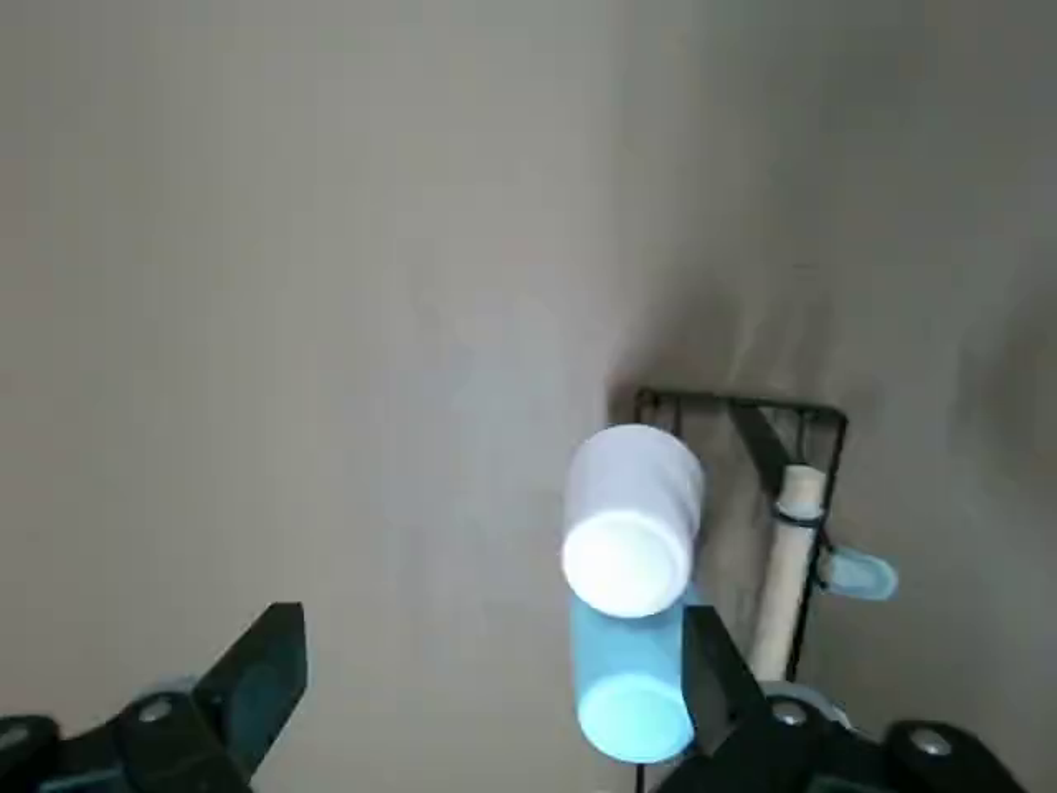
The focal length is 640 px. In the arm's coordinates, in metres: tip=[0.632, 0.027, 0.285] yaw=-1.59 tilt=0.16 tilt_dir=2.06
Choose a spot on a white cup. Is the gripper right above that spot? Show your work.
White cup: pixel (633, 511)
Going straight down, the gripper lands at: (583, 396)
Error right in the picture ≈ 0.033 m
Error up in the picture ≈ -0.018 m
Picture right, in the arm's axes = (cos(yaw), sin(yaw)) = (cos(-1.59), sin(-1.59)) = (-0.019, -1.000)
Picture up, in the arm's axes = (-sin(yaw), cos(yaw)) = (1.000, -0.019)
Move = error right × picture right + error up × picture up = 0.033 × (-0.019, -1.000) + (-0.018) × (1.000, -0.019) = (-0.019, -0.033) m
Target = tip + move = (0.632, 0.027) + (-0.019, -0.033) = (0.613, -0.006) m
Distance to move = √((-0.019)² + (-0.033)²) = 0.038 m
Lined up (within 0.02 m)? 0.038 ≥ 0.02, so no
